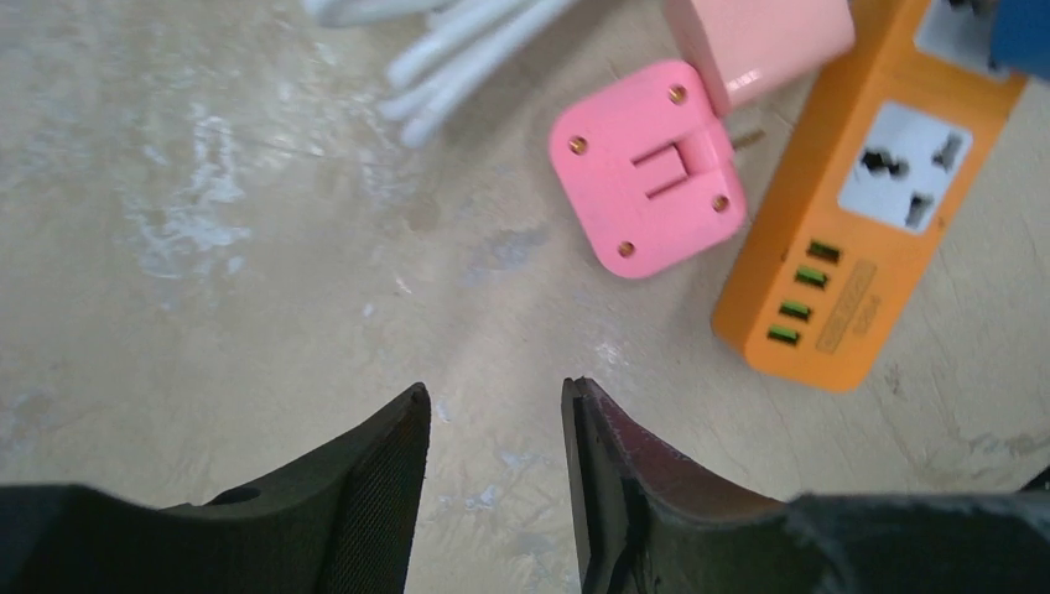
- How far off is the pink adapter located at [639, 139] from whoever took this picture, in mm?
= 176
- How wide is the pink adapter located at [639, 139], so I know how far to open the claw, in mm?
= 56
